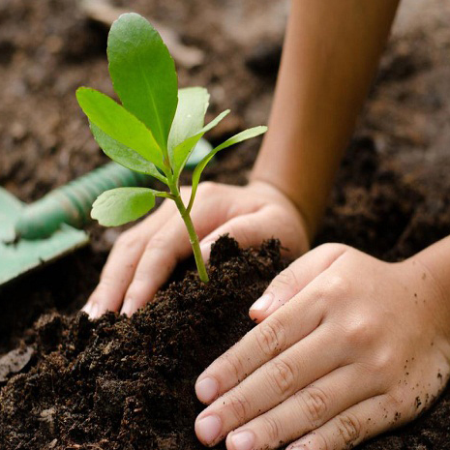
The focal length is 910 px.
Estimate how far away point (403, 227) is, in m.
0.60
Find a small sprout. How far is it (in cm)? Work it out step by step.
Pixel: (150, 126)
Edge pixels: (131, 14), (202, 281)
Size in the image = √((202 - 131)² + (281 - 14)²) = 276 px
Actual size ≈ 12.0 cm
Depth = focal length × actual size / size in the image = 910 × 12.0 / 276 = 39.6 cm
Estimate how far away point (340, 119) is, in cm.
55.4
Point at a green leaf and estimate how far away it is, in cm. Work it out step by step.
Pixel: (143, 74)
Edge pixels: (124, 14), (165, 155)
Size in the image = √((165 - 124)² + (155 - 14)²) = 147 px
Actual size ≈ 6.3 cm
Depth = focal length × actual size / size in the image = 910 × 6.3 / 147 = 39.0 cm
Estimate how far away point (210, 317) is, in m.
0.45
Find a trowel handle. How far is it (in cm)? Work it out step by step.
Pixel: (73, 201)
Edge pixels: (16, 232), (133, 170)
Size in the image = √((133 - 16)² + (232 - 170)²) = 132 px
Actual size ≈ 8.1 cm
Depth = focal length × actual size / size in the image = 910 × 8.1 / 132 = 55.8 cm
